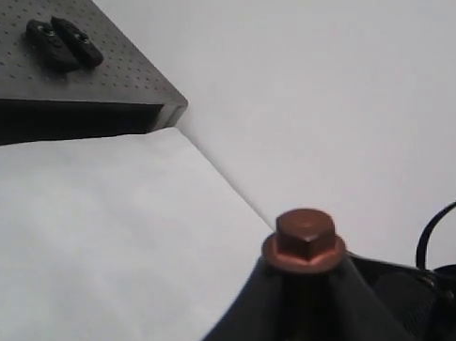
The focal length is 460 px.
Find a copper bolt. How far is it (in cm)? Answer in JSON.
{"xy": [304, 245], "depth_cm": 10.1}
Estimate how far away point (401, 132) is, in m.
0.68
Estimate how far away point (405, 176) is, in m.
0.69
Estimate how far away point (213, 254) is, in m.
0.68
